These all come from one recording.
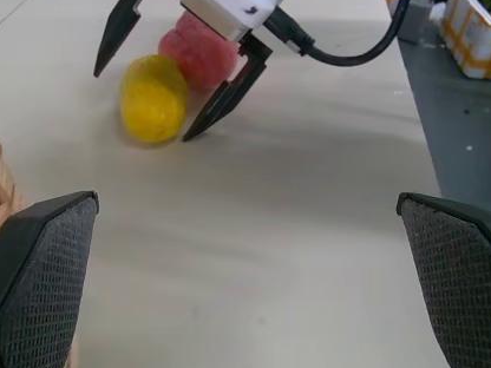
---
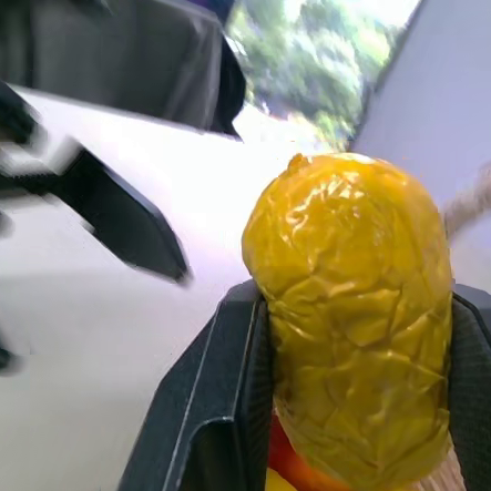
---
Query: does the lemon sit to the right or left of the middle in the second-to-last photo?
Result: Left
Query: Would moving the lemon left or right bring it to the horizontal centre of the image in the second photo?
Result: Left
